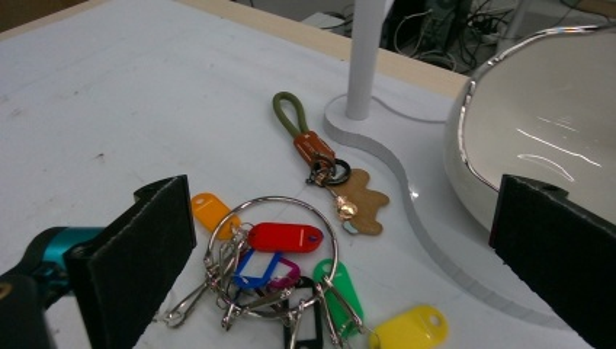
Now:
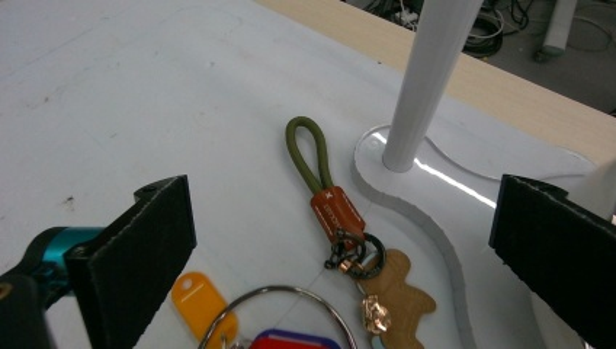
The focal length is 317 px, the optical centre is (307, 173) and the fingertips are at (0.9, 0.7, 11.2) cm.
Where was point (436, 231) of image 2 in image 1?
[386, 153]
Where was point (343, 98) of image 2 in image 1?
[315, 81]
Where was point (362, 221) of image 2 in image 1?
[332, 151]
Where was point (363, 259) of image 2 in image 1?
[335, 175]
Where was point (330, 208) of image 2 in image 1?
[308, 143]
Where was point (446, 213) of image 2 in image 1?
[393, 140]
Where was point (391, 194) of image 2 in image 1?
[353, 132]
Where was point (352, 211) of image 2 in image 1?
[324, 146]
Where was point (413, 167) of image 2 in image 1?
[368, 117]
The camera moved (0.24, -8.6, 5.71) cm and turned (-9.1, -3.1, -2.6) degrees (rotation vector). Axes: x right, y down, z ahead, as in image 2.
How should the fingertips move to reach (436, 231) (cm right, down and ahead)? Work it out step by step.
In image 1: (386, 153)
Lens distortion: small
Without the rotation = (386, 153) rotated by (9.1, 3.1, 2.6) degrees = (409, 105)
Shift in y = 105 - 231 = -126 px
Pixels from centre = 105 - 173 = -68 px
Depth = (focal length * move down - pixels from centre * move ahead) / shift = (317 * (-8.6) - (-68) * 5.71) / (-126) = (-2726.2 - (-388.28)) / (-126) = -2337.92 / (-126) = 18.6 cm
Right of the camera = (x - centre x) * depth / focal length = (436 - 307) * 18.6 / 317 = 7.6 cm
Down from the camera = (y - centre y) * depth / focal length = (231 - 173) * 18.6 / 317 = 3.4 cm
From the fingertips = (right, down, depth) - fingertips = (7.6, 3.4, 18.6) - (0.9, 0.7, 11.2) = (6.7, 2.7, 7.4) cm
Would closing now pinch that exact spot? no
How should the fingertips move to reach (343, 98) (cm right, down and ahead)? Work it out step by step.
In image 1: (315, 81)
Lens distortion: small
Without the rotation = (315, 81) rotated by (9.1, 3.1, 2.6) degrees = (339, 24)
Shift in y = 24 - 98 = -74 px
Pixels from centre = 24 - 173 = -149 px
Depth = (focal length * move down - pixels from centre * move ahead) / shift = (317 * (-8.6) - (-149) * 5.71) / (-74) = (-2726.2 - (-850.79)) / (-74) = -1875.41 / (-74) = 25.3 cm
Right of the camera = (x - centre x) * depth / focal length = (343 - 307) * 25.3 / 317 = 2.9 cm
Down from the camera = (y - centre y) * depth / focal length = (98 - 173) * 25.3 / 317 = -6.0 cm
From the fingertips = (right, down, depth) - fingertips = (2.9, -6.0, 25.3) - (0.9, 0.7, 11.2) = (2.0, -6.7, 14.1) cm
Would closing now pinch that exact spot? no
